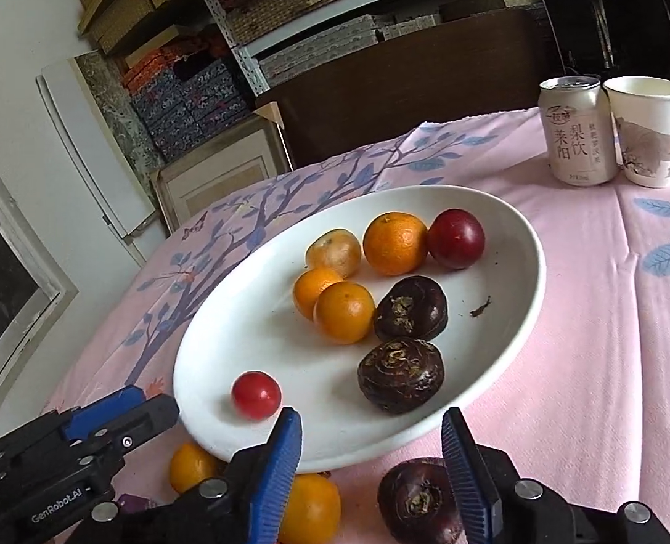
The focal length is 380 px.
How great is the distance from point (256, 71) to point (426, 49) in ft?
1.832

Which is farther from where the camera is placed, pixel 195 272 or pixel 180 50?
pixel 180 50

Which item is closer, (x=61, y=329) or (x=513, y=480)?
(x=513, y=480)

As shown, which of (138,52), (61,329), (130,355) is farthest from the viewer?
(138,52)

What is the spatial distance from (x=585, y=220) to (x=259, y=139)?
1.121 metres

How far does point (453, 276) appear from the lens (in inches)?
9.56

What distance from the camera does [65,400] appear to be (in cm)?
37.7

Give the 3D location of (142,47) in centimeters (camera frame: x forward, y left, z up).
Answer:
(124.4, 81.9, 96.2)

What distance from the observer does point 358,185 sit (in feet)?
1.470

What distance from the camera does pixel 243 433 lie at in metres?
0.199

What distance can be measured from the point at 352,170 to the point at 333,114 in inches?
28.35

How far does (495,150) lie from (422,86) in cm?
71.2

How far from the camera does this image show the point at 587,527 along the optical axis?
0.182 feet

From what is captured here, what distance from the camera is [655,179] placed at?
8.66 inches

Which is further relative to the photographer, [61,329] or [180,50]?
[180,50]

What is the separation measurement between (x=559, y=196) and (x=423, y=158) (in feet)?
0.639

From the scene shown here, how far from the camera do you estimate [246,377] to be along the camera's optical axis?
205 millimetres

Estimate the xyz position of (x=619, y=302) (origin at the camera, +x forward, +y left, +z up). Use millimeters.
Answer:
(169, -158, -12)

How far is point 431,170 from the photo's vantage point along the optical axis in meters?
0.403

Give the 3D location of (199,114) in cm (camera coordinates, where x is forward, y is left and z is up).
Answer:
(134.5, 53.9, 63.0)

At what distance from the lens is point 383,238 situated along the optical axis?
253mm

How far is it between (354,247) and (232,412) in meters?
0.144

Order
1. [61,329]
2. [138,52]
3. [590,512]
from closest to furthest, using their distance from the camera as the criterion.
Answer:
[590,512] < [61,329] < [138,52]
